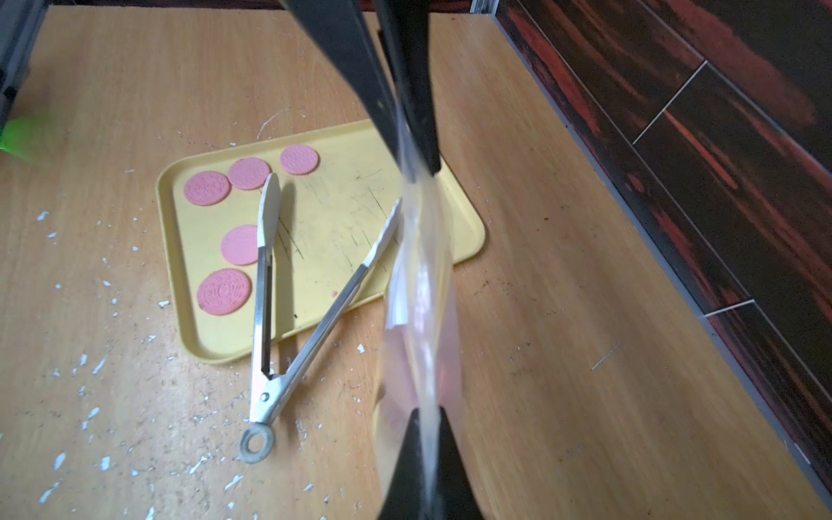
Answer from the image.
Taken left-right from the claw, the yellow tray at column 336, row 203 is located 100 millimetres left.
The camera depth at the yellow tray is 335 millimetres.
